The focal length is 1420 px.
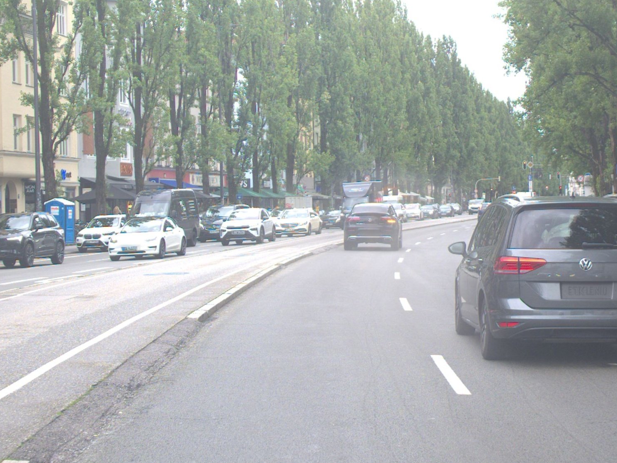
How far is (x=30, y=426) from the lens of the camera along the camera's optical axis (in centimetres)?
927

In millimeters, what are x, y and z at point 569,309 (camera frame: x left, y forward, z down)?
(-2391, 13029, 713)

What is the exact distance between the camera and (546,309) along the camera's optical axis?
43.0 feet

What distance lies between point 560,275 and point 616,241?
1.99 ft

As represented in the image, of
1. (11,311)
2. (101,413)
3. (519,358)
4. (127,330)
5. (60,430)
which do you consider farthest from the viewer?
(11,311)

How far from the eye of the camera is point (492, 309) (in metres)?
13.9

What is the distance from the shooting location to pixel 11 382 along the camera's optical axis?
11.5 m

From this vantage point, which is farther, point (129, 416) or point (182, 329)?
point (182, 329)

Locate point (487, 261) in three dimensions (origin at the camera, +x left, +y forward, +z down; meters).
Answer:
(-1.66, 13.21, 0.27)

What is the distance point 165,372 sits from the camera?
12.8 meters

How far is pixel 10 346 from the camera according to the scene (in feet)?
47.7

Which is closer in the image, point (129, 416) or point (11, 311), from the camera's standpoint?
point (129, 416)

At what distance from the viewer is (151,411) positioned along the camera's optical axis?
10.5 metres

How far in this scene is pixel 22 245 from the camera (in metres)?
44.0

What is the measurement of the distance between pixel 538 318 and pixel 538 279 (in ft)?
1.18

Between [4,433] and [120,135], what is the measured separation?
70335 millimetres

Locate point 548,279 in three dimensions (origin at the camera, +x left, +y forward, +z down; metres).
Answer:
(-2.20, 13.06, 0.44)

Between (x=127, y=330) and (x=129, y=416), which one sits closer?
(x=129, y=416)

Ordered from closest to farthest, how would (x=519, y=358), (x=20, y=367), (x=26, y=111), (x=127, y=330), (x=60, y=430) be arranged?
(x=60, y=430), (x=20, y=367), (x=519, y=358), (x=127, y=330), (x=26, y=111)

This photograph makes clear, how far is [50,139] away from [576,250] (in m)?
56.9

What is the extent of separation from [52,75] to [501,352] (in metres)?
58.9

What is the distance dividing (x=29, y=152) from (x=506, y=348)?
6682cm

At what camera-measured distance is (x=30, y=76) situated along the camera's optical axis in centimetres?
7874
